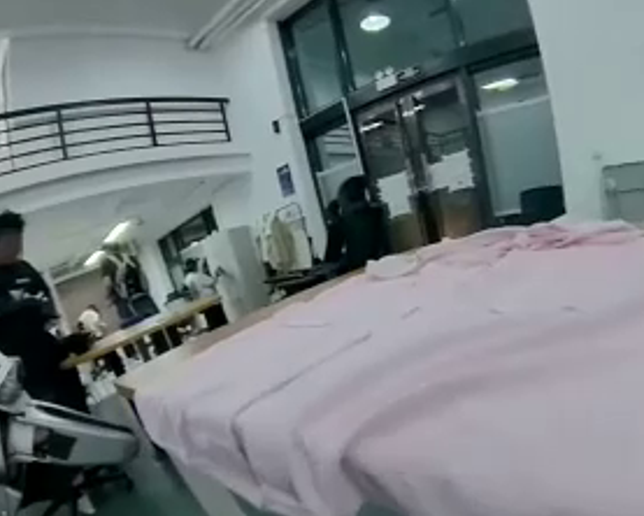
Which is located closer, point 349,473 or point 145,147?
point 349,473

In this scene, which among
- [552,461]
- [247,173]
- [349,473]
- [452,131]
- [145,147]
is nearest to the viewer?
[552,461]

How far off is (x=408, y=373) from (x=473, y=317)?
0.112m

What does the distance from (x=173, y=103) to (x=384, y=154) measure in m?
3.339

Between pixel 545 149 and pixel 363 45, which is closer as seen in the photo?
pixel 545 149

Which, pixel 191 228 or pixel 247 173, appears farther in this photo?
pixel 191 228

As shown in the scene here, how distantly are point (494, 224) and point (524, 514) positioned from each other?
440.1 cm

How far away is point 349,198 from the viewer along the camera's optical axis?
74.68 inches

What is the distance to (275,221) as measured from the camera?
225.78 inches

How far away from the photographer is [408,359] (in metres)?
0.223

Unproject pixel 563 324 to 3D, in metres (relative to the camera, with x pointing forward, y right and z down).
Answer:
(0.195, 0.160, 0.037)

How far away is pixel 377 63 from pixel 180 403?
532.7 cm

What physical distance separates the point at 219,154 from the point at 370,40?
269.4 centimetres

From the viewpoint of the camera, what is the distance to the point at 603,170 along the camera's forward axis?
2.788 metres

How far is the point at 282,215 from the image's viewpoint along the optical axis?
231.47 inches

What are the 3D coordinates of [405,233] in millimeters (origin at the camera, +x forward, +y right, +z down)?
(4864, 1125, -362)

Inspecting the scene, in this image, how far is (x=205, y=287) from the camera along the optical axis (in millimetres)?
6437

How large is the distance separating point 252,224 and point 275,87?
222.6cm

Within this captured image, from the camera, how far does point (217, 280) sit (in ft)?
21.759

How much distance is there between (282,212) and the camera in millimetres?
5869

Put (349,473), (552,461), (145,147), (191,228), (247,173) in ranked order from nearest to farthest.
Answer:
(552,461) < (349,473) < (145,147) < (247,173) < (191,228)

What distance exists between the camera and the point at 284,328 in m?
0.466

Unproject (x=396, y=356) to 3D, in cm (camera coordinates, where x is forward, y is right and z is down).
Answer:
(23.8, 5.1, 6.9)
